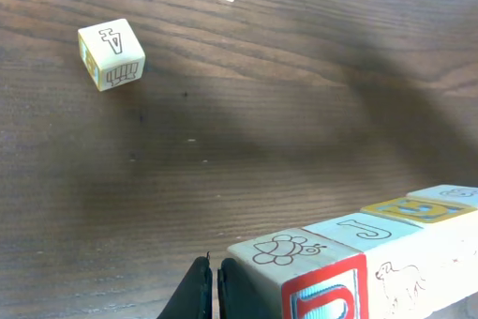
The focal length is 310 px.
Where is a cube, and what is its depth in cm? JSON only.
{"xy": [111, 54], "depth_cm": 18.1}
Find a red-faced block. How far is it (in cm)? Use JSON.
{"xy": [321, 297], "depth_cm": 8.1}
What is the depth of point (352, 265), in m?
0.086
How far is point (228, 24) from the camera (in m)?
0.255
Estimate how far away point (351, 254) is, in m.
0.087
